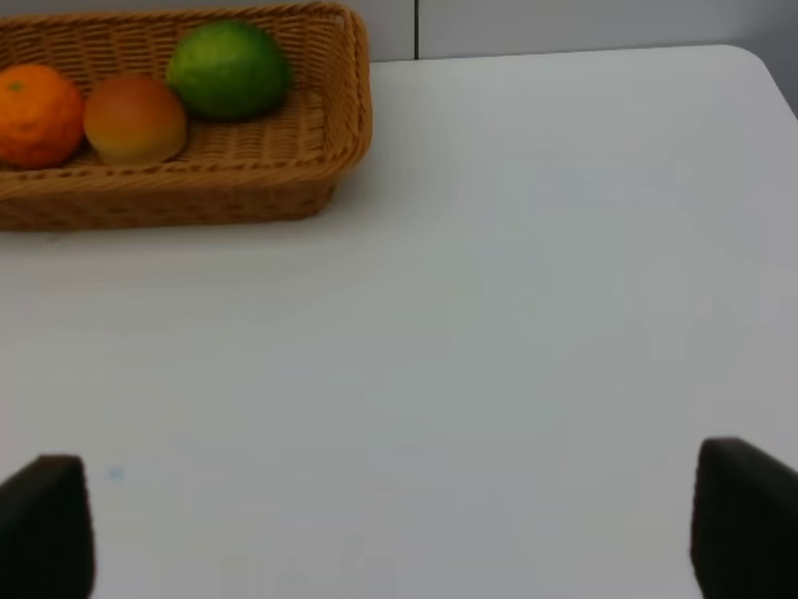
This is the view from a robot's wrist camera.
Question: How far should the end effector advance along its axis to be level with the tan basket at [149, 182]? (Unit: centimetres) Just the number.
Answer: 36.5

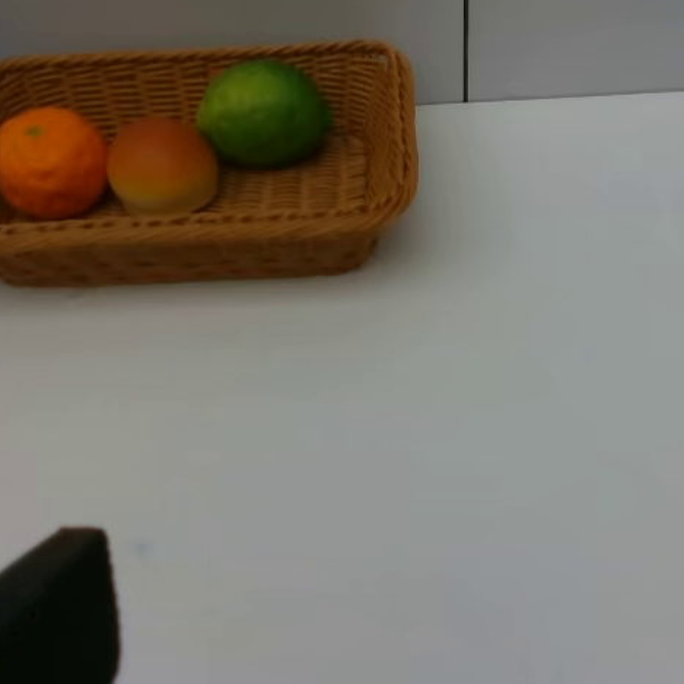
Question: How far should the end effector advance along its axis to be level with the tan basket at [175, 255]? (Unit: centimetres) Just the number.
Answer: 39.3

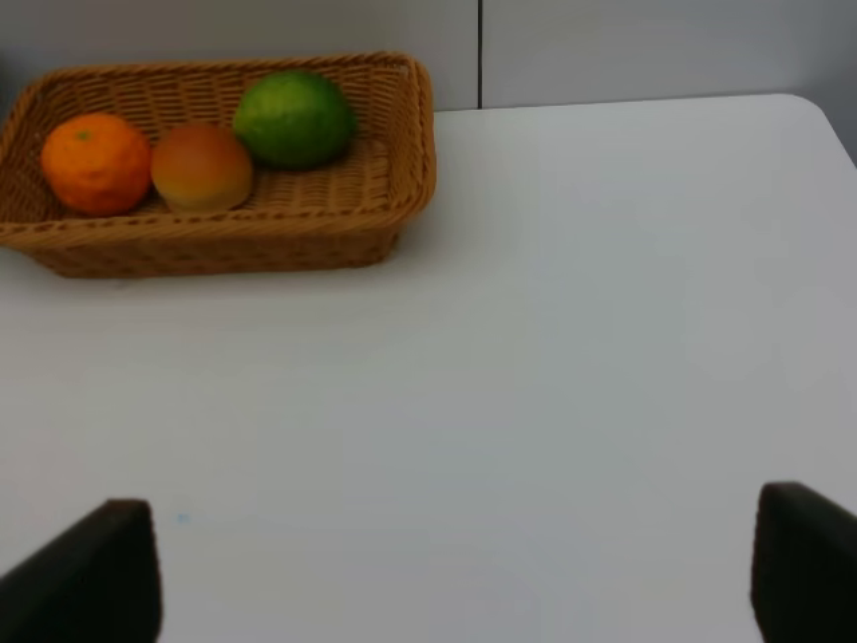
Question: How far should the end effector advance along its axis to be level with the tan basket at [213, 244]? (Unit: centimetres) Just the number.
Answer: 38.7

